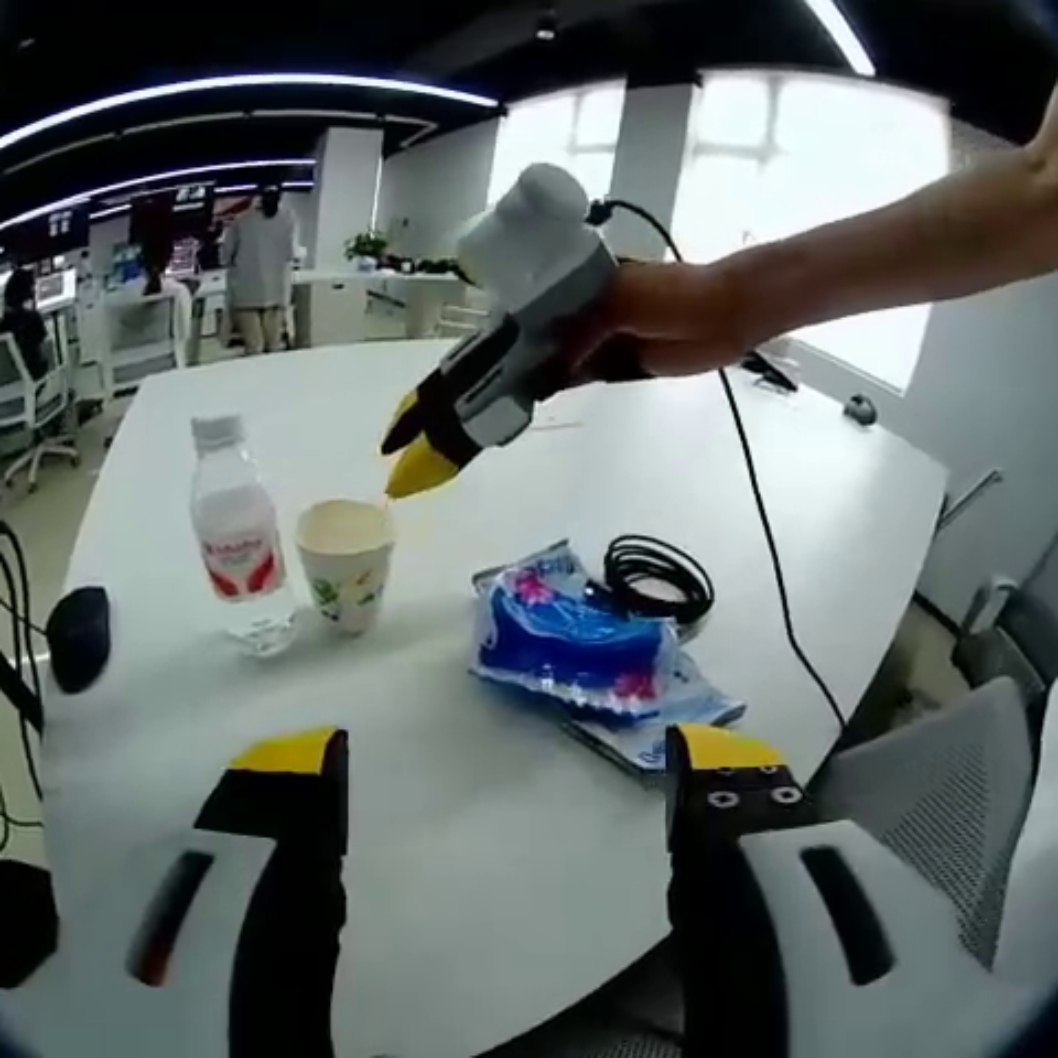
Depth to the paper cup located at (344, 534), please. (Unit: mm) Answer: 317
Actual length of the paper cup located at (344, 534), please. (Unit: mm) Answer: 95
